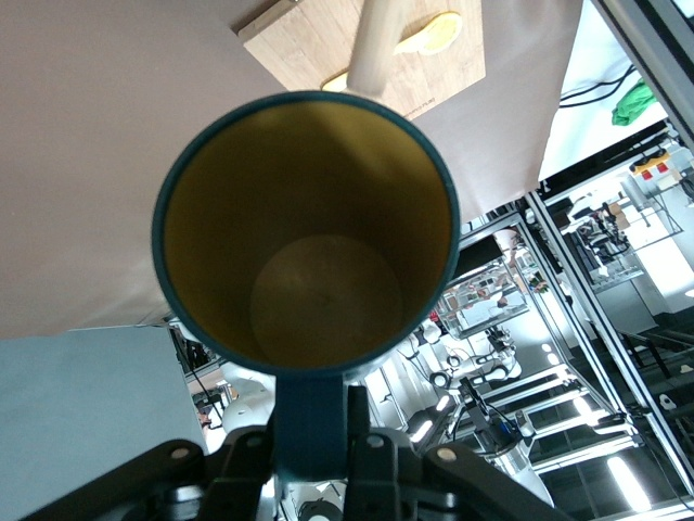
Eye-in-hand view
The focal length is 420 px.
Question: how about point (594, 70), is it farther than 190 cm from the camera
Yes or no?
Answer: no

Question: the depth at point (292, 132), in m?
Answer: 0.127 m

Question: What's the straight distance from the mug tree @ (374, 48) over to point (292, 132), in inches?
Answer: 6.6 in

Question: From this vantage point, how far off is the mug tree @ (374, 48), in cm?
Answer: 26.0 cm

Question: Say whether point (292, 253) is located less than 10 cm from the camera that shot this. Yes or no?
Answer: no

